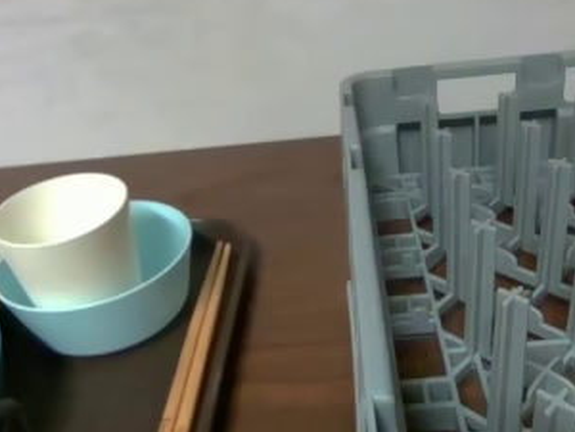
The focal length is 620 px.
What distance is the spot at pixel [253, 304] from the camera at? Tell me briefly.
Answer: About 15.7 in.
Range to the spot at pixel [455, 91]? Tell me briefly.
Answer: Maybe 18.6 in.
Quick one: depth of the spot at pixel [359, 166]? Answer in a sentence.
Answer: It's roughly 12.8 in from the lens.
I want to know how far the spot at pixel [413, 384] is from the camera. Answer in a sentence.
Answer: I'd estimate 11.7 in.
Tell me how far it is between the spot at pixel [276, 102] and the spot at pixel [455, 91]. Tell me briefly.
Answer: 7.6 in
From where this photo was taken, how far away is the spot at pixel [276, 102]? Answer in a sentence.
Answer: It's about 23.9 in away.
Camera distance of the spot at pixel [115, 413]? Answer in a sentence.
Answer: The depth is 13.0 in.
